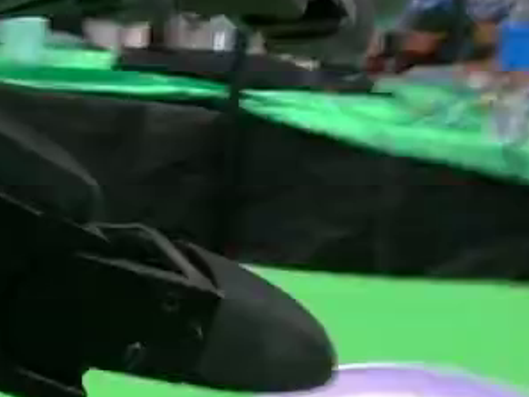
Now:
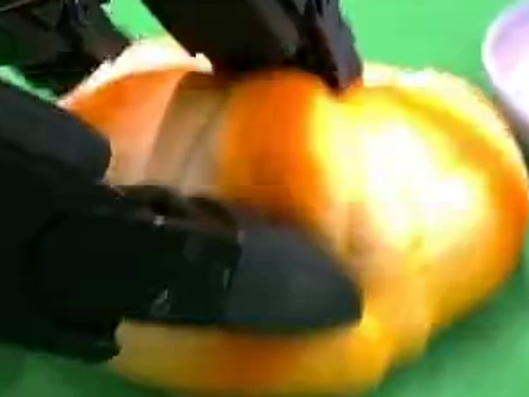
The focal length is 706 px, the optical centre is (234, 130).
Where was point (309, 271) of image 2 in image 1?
on the gripper
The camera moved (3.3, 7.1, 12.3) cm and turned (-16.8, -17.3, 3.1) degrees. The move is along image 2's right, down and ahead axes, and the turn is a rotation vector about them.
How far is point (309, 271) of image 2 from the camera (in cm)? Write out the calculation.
In image 1: it moves with the camera, so can't triangulate
Depth ≈ 10.2 cm
